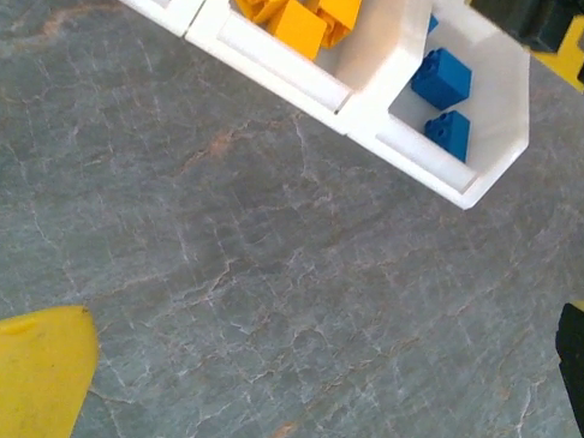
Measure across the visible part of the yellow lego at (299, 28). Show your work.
Physical size: about 3.5 cm
Endpoints: (278, 12), (320, 44)
Size in the image = sqrt((320 - 278)^2 + (44 - 12)^2) = 53 px
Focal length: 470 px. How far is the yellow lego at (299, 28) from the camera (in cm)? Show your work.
Distance from the camera = focal length * physical size / size in the image = 470 * 3.5 / 53 = 31.0 cm
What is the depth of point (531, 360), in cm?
38.9
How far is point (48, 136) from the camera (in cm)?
24.1
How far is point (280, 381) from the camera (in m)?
0.27
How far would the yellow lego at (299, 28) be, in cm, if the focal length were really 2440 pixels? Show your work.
Distance from the camera = focal length * physical size / size in the image = 2440 * 3.5 / 53 = 161.1 cm
